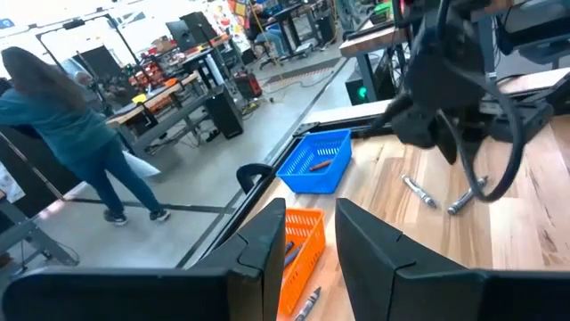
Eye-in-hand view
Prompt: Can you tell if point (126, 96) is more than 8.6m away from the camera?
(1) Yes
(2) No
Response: (2)

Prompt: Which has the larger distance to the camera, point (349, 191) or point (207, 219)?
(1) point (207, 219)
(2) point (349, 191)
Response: (1)

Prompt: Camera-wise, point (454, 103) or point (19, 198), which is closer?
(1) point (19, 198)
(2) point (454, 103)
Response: (2)

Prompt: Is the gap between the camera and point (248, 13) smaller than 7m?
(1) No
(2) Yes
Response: (2)

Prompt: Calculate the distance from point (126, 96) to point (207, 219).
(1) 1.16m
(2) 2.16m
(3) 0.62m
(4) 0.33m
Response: (2)

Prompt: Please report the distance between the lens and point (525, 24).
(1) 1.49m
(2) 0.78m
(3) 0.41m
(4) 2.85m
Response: (1)

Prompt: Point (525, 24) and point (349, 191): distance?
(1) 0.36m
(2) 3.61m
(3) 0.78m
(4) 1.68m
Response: (4)

